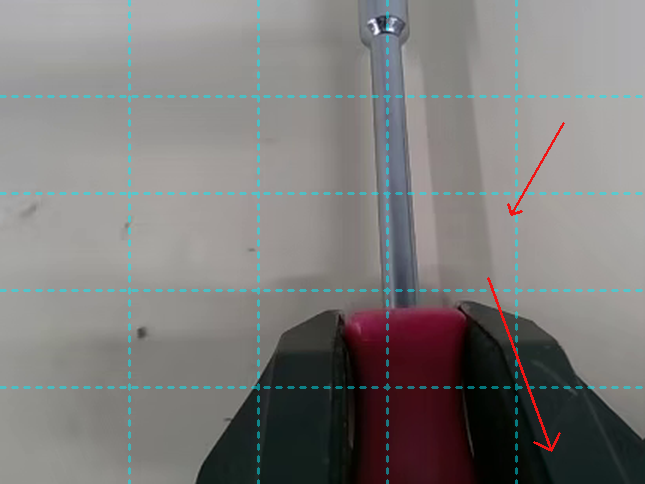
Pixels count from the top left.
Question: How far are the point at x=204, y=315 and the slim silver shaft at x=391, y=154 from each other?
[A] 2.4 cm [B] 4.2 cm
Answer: [B]

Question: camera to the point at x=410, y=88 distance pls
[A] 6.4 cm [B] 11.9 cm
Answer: [B]

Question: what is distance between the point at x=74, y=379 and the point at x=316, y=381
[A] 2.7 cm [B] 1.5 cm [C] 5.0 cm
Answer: [C]

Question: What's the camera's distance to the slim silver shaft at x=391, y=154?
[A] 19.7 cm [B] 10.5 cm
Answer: [B]

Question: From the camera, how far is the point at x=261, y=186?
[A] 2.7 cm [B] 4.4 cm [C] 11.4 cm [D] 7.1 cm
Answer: [C]

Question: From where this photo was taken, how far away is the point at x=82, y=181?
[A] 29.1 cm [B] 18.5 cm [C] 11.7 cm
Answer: [C]

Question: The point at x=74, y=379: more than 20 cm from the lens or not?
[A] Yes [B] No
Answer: [B]

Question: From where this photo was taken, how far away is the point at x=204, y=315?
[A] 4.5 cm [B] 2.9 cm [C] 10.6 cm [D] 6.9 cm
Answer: [C]

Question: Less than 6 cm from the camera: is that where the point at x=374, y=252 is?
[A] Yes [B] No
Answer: [B]

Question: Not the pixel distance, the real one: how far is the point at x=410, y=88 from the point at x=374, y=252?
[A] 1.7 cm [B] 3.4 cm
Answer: [B]

